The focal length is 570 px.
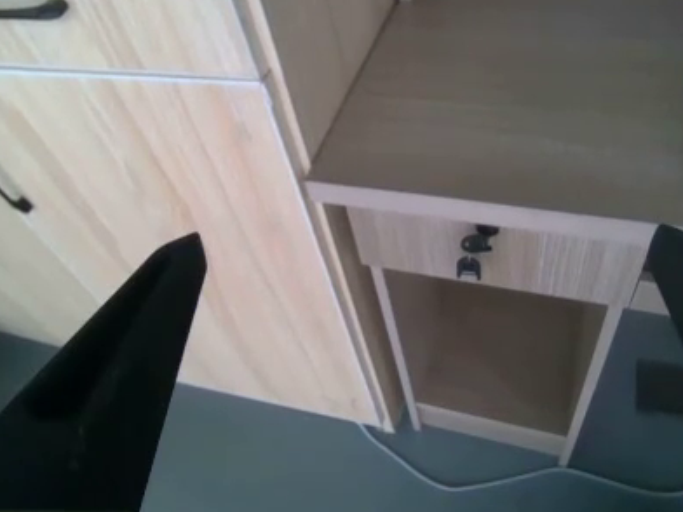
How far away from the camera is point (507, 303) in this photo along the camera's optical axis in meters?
1.05

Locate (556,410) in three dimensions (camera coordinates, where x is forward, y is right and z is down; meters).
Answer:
(0.909, 0.353, 0.254)

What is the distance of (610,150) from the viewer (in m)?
0.49

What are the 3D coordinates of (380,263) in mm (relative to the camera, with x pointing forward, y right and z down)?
(619, 43, 9)

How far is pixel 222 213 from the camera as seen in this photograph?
0.63m

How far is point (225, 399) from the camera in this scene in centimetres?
118.2

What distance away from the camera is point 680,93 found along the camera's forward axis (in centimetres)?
52.1

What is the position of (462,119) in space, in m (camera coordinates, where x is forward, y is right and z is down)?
(0.551, 0.118, -0.133)

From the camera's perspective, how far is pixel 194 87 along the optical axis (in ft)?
1.62

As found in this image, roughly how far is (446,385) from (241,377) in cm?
35.9

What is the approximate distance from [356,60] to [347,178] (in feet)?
0.54

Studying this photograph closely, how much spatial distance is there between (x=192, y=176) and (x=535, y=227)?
0.34m

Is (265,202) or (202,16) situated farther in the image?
(265,202)

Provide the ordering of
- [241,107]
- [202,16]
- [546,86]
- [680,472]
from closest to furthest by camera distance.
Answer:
1. [202,16]
2. [241,107]
3. [546,86]
4. [680,472]

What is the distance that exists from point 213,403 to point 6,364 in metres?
0.53

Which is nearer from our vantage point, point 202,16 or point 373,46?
point 202,16

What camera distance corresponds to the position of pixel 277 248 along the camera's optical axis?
2.105ft

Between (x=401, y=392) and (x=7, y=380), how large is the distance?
2.975 ft

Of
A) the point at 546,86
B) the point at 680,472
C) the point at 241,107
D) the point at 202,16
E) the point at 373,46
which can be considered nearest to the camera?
the point at 202,16

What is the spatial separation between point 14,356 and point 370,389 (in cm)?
92.6

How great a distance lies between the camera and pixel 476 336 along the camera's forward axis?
101.7 centimetres

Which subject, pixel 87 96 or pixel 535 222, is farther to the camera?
pixel 87 96

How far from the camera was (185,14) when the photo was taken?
43.8cm
